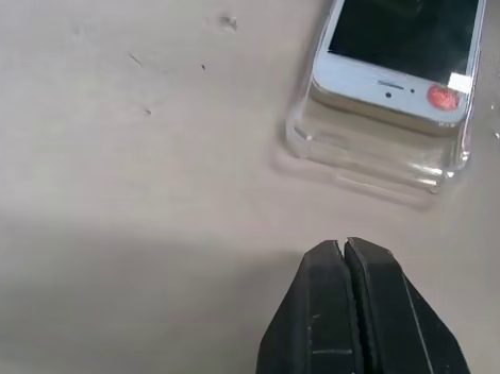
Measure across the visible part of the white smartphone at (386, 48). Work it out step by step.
Physical size ≈ 5.8 cm
Endpoints: (322, 40), (477, 60)
Size in pixels = √((477 - 322)² + (60 - 40)²) = 156 px
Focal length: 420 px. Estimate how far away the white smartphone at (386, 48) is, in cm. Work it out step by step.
Distance from the camera = focal length × physical size / size in pixels = 420 × 5.8 / 156 = 15.6 cm
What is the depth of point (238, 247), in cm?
12.5
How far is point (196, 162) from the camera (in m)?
0.14
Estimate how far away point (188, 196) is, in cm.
13.2
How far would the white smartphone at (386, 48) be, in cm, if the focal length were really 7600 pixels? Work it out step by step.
Distance from the camera = focal length × physical size / size in pixels = 7600 × 5.8 / 156 = 282.6 cm
